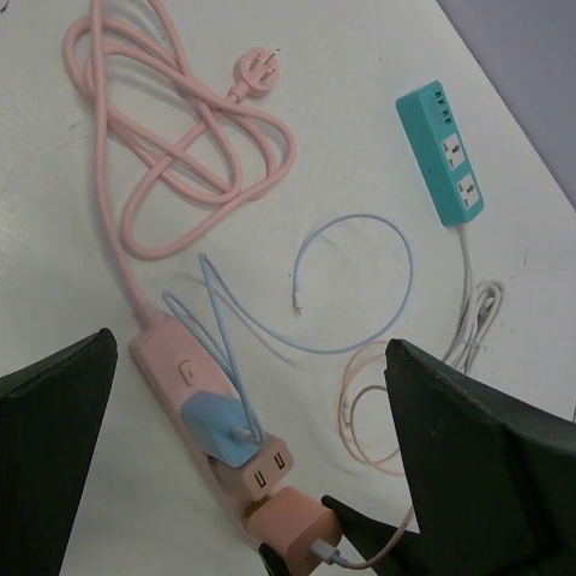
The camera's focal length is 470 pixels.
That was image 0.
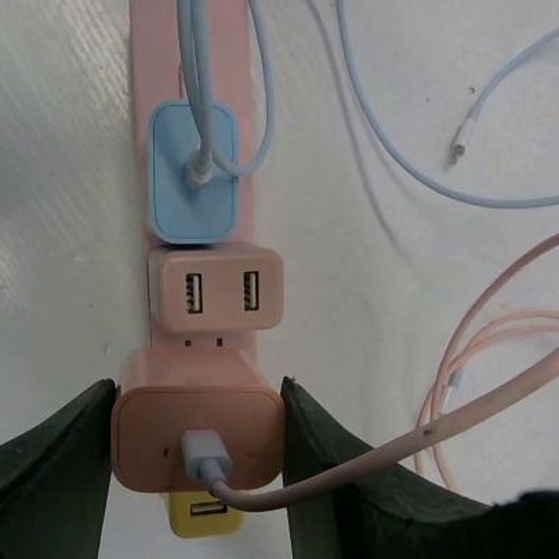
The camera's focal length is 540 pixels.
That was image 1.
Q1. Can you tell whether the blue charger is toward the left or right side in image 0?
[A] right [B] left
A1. A

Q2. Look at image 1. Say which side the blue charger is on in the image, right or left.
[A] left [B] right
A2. A

